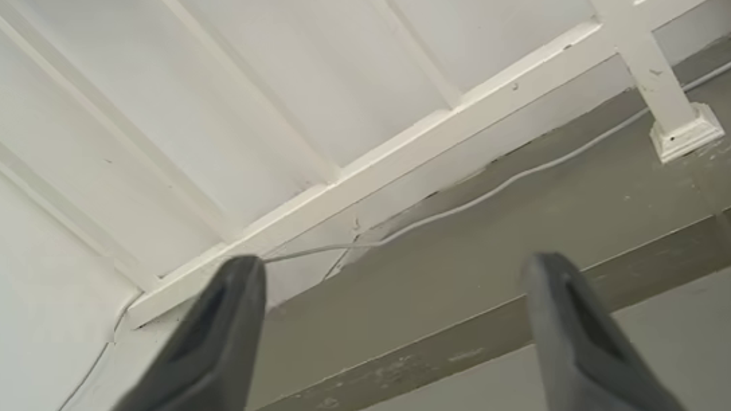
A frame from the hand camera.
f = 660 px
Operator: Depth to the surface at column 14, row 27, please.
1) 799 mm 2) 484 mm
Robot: 1
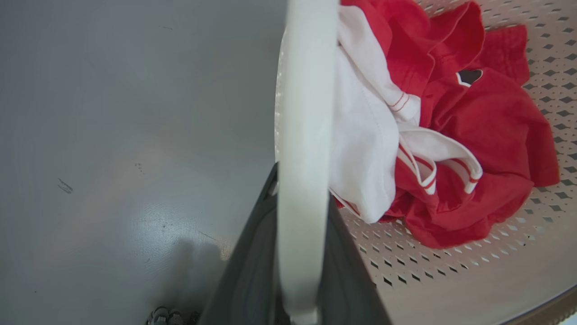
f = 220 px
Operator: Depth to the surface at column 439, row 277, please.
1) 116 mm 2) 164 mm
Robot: 2
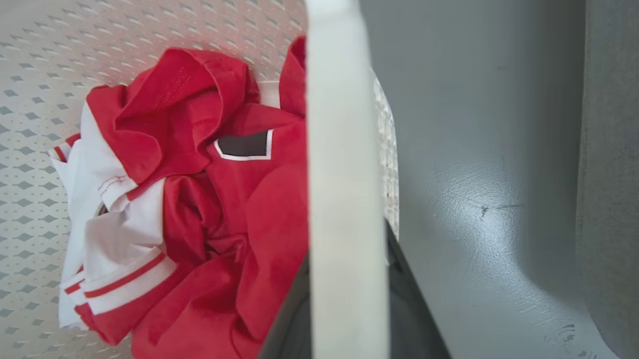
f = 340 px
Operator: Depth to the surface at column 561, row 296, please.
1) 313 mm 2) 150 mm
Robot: 1
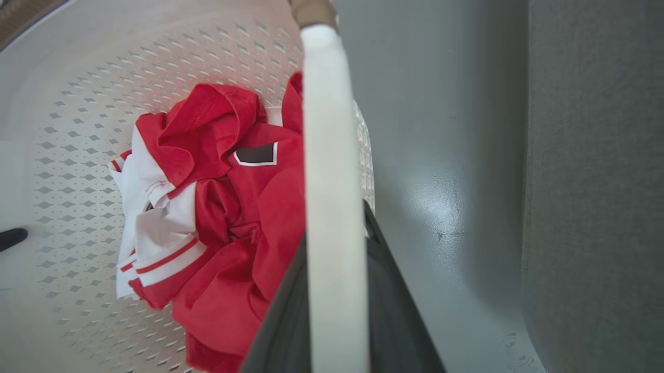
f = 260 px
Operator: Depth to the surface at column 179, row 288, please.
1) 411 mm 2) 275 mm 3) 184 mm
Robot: 3
